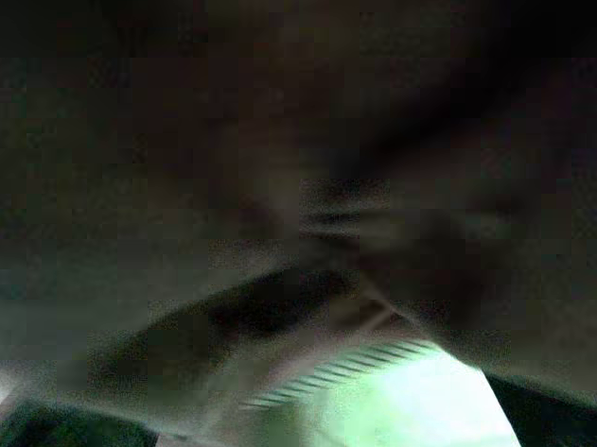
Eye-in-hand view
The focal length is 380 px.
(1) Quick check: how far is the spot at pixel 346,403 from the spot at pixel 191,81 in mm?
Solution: 102 mm.
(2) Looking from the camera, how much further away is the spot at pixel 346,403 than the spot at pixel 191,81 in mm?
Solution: 60 mm.
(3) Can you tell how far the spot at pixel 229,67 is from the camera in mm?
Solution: 58 mm.
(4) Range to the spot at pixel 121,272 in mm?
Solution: 61 mm.
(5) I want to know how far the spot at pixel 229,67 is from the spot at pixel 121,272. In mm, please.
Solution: 36 mm.
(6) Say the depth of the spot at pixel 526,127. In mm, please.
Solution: 64 mm.
